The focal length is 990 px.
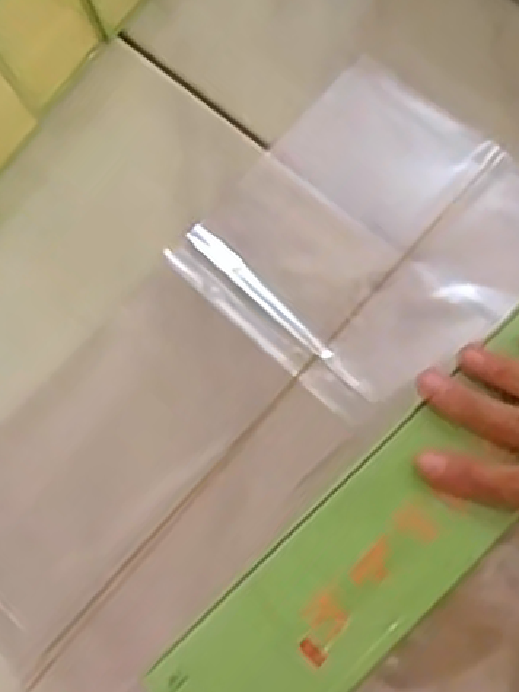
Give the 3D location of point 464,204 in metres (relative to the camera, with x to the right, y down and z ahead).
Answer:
(0.128, -0.088, 0.609)

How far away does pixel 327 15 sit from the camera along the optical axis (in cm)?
64.1

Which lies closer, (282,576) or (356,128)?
(282,576)

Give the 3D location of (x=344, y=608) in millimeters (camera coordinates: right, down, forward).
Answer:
(38, 115, 452)

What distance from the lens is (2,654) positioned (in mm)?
570

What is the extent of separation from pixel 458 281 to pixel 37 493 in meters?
0.275

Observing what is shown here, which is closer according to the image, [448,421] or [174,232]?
[448,421]

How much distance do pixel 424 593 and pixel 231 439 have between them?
178mm

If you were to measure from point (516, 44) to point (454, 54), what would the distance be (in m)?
0.041

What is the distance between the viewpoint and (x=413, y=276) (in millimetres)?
595

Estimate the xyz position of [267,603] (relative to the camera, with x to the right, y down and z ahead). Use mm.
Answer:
(4, 113, 454)

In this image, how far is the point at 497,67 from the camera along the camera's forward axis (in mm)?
624

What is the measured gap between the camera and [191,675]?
1.469 feet

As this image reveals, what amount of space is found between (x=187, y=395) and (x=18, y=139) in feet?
0.622

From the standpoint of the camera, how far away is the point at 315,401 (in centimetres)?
58.6

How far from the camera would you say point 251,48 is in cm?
63.9

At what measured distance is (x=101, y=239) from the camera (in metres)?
0.619

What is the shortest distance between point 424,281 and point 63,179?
0.236 metres

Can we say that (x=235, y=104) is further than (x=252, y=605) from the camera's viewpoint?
Yes

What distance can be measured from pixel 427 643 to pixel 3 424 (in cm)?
27.5

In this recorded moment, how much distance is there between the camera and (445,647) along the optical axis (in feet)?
1.876
